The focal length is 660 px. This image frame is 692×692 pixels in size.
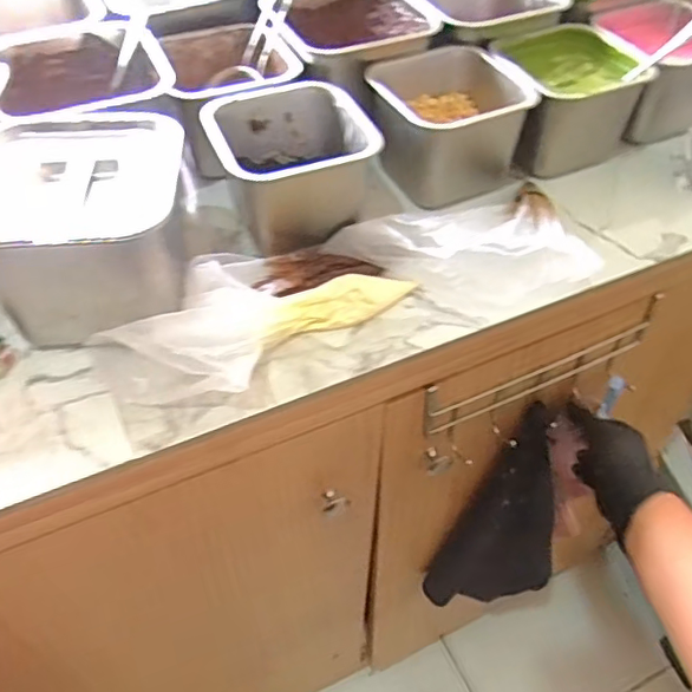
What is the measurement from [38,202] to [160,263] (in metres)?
0.085

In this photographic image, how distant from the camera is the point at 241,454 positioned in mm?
471

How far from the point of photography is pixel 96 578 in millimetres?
500

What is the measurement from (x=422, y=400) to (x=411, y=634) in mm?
561

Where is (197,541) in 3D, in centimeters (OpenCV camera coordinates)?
(-11.9, 15.7, 52.7)

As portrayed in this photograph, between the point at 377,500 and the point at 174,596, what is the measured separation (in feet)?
0.660

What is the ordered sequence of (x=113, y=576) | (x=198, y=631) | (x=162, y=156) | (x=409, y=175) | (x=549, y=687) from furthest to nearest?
1. (x=549, y=687)
2. (x=198, y=631)
3. (x=409, y=175)
4. (x=113, y=576)
5. (x=162, y=156)

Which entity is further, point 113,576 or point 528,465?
point 528,465

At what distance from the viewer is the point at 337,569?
0.718m

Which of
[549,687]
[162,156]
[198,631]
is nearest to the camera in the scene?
[162,156]

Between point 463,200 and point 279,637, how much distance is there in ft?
1.759

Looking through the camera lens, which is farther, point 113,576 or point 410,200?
point 410,200

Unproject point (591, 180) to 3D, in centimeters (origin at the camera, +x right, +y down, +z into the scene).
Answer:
(24.2, -16.4, 65.1)

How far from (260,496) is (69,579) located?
15.0cm

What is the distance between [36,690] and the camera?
23.60 inches

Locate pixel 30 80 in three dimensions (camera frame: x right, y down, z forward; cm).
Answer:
(-26.9, -22.6, 56.0)

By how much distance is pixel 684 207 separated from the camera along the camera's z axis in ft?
2.045

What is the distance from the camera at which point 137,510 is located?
1.526ft

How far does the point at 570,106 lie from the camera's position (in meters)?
0.560

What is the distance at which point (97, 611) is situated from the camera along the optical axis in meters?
0.533

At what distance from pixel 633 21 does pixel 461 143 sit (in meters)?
0.285

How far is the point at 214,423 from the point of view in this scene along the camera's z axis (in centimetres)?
43.6

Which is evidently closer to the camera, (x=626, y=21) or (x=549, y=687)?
(x=626, y=21)
